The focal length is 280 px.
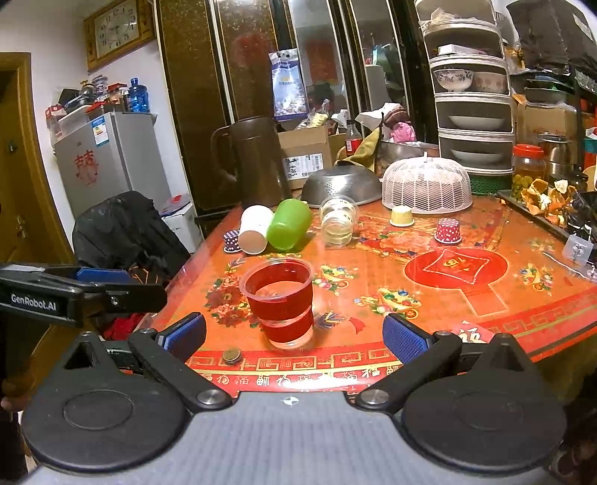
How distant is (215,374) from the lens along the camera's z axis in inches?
10.16

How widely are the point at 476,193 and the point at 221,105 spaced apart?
3.779 feet

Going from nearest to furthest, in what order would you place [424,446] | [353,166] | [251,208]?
1. [424,446]
2. [251,208]
3. [353,166]

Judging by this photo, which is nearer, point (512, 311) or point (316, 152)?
point (512, 311)

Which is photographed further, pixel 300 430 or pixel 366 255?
pixel 366 255

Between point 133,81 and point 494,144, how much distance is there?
6.829 ft

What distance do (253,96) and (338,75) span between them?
0.416 meters

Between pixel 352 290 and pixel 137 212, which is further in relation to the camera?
pixel 137 212

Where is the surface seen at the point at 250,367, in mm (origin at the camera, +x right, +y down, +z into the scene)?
(-45, 119, 261)

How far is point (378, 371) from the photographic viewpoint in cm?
23.1

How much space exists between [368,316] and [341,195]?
16.23 inches

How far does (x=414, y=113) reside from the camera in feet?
3.867

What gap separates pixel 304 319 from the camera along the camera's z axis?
264 mm

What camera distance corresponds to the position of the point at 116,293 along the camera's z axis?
132mm

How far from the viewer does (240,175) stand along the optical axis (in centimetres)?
74.5

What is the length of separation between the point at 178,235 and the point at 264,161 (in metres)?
0.820

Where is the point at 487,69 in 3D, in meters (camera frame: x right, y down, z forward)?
(0.463, -0.435, 0.440)

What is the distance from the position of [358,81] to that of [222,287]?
1206 millimetres

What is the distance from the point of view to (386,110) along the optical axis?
0.752m

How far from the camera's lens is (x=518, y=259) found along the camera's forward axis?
0.320 m

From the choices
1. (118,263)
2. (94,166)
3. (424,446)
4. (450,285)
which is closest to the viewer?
(424,446)

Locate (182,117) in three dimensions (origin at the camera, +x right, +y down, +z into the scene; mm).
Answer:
(-562, -661, 1200)

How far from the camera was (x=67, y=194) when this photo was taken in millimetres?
1254
